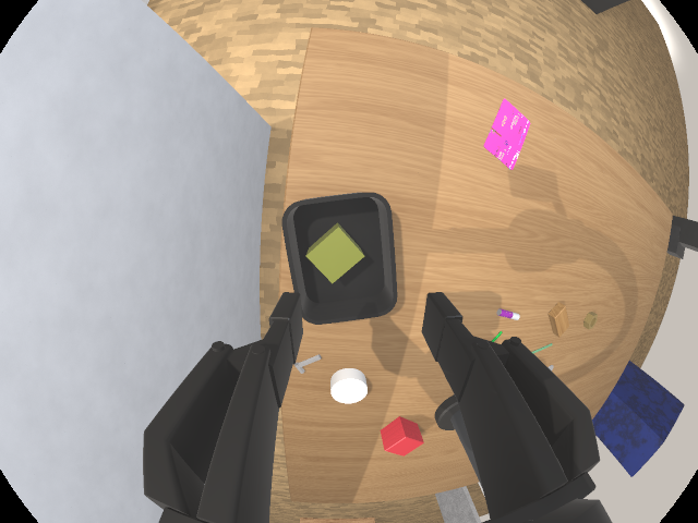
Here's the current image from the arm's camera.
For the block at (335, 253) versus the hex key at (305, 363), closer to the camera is the block.
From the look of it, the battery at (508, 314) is 31 cm from the camera.
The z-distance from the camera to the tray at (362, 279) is 29 cm.
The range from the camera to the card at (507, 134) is 25 cm.
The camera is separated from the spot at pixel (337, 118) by 24 cm.
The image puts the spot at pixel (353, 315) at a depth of 25 cm.
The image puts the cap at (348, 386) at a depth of 31 cm.
